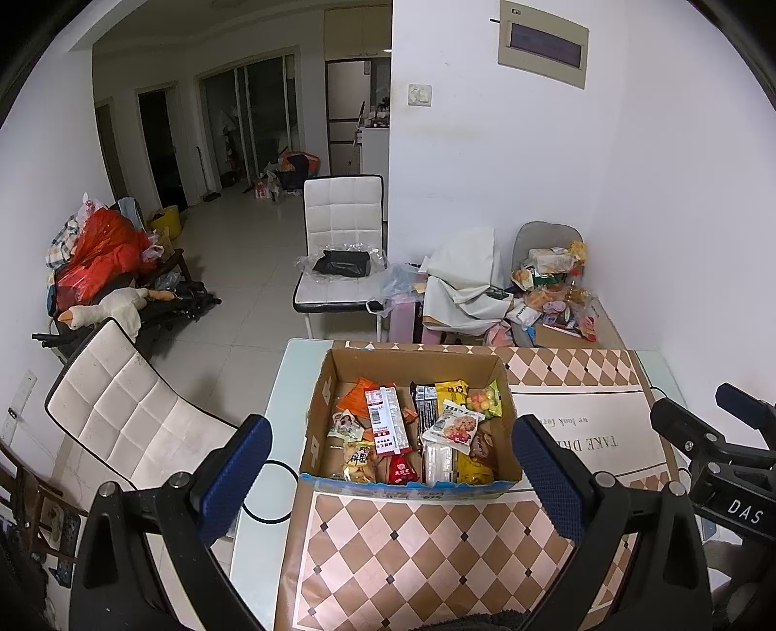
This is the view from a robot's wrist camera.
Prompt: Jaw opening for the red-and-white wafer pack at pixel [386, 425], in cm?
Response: 5.5 cm

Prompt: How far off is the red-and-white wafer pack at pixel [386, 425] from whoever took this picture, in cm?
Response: Looks like 48.8 cm.

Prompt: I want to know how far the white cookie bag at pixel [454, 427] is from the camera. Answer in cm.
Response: The white cookie bag at pixel [454, 427] sits about 45.7 cm away.

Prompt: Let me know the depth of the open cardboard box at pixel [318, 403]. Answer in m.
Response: Approximately 0.485 m.

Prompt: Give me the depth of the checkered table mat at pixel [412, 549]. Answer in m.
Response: The checkered table mat at pixel [412, 549] sits about 0.383 m away.

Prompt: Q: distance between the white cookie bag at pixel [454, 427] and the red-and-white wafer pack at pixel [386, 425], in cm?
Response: ~11.5 cm

